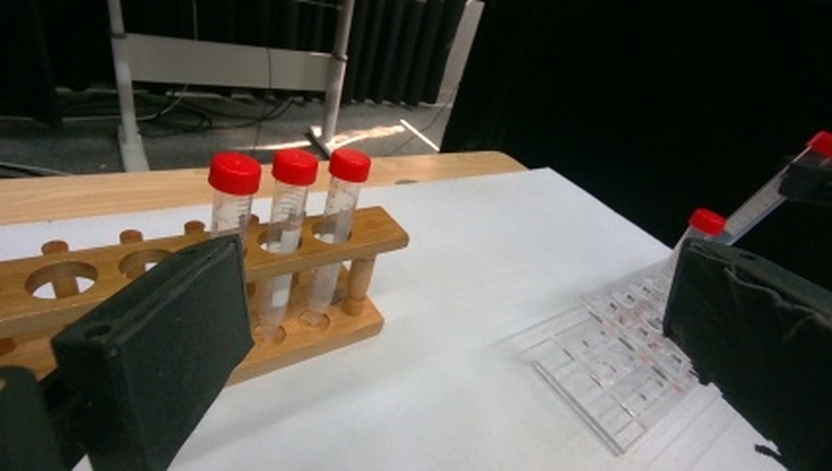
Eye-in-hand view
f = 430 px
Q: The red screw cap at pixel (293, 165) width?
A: Around 0.8 in across.
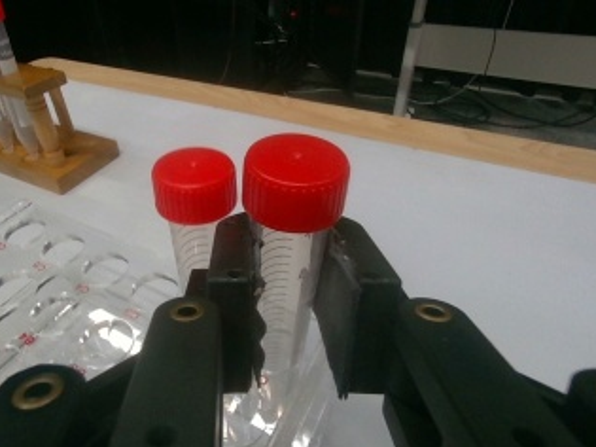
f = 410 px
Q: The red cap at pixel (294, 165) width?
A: Around 0.6 in across.
